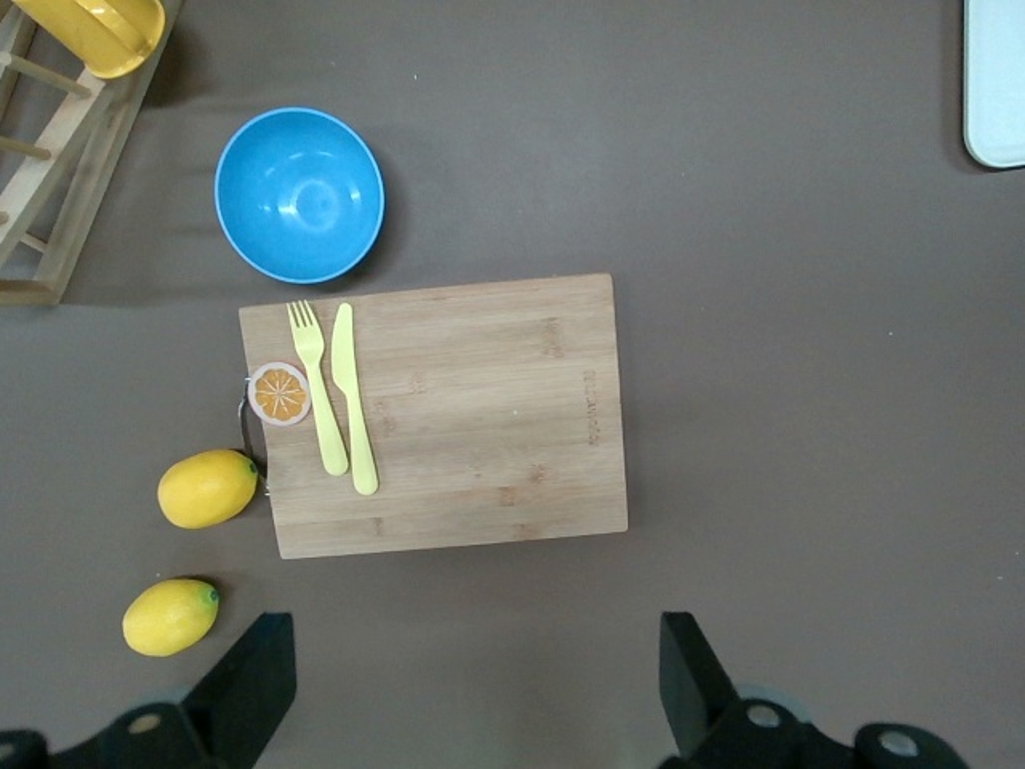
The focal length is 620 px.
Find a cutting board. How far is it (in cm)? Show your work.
Location: (489, 380)
Opposite edges: (265, 432), (619, 402)
Size in pixels = sqrt((619 - 265)^2 + (432 - 402)^2) = 355 px
Actual size: about 32.3 cm
Distance = focal length * actual size / size in pixels = 620 * 32.3 / 355 = 56.4 cm
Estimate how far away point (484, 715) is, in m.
0.62
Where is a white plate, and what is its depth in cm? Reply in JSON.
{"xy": [1001, 32], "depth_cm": 51.6}
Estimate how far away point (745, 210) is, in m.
0.54
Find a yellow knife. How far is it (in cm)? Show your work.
Location: (343, 343)
Opposite edges: (338, 313), (365, 494)
Size in pixels = sqrt((365 - 338)^2 + (494 - 313)^2) = 183 px
Actual size: about 16.6 cm
Distance = focal length * actual size / size in pixels = 620 * 16.6 / 183 = 56.2 cm
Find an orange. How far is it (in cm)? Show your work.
Location: (279, 388)
Opposite edges: (279, 362), (279, 425)
Size in pixels = 425 - 362 = 63 px
Actual size: about 5.7 cm
Distance = focal length * actual size / size in pixels = 620 * 5.7 / 63 = 56.1 cm
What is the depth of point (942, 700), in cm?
62.1
